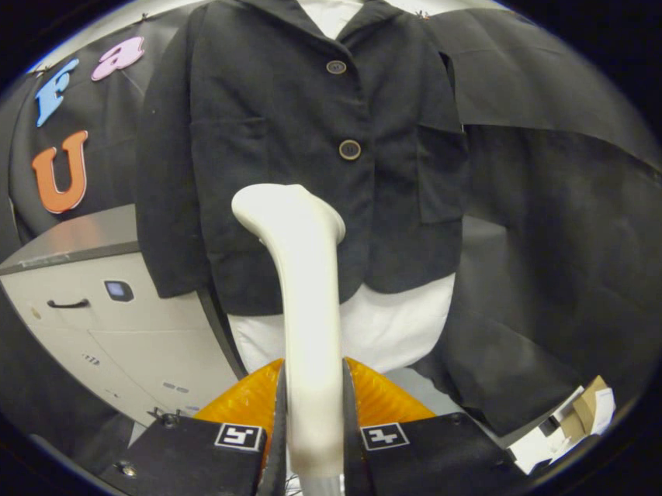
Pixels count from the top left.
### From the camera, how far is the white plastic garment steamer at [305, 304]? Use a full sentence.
Seen from the camera, the white plastic garment steamer at [305, 304] lies at a depth of 12.9cm.

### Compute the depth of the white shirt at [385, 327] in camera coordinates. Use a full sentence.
From where the picture was taken, the white shirt at [385, 327] is about 33.4cm away.

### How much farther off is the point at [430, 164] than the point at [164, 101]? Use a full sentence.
Subtracting the depth of the point at [164, 101] from that of the point at [430, 164] gives 11.3cm.

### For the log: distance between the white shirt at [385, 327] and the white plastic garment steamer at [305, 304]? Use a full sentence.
The vector from the white shirt at [385, 327] to the white plastic garment steamer at [305, 304] has a length of 24.4cm.

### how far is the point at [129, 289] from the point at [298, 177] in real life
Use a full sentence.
The estimated distance from the point at [129, 289] to the point at [298, 177] is 27.4cm.

